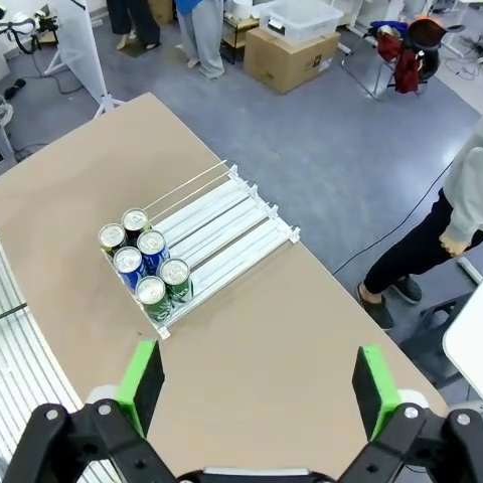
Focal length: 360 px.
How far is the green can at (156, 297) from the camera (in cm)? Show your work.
True span ≈ 4.6 cm
Endpoints: (143, 306), (165, 291)
Span in pixels = √((165 - 143)² + (306 - 291)²) = 27 px
Distance from the camera = focal length · true span / span in pixels = 360 · 4.6 / 27 = 61.3 cm
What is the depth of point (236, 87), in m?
2.356
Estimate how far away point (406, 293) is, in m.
1.754
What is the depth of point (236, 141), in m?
2.126
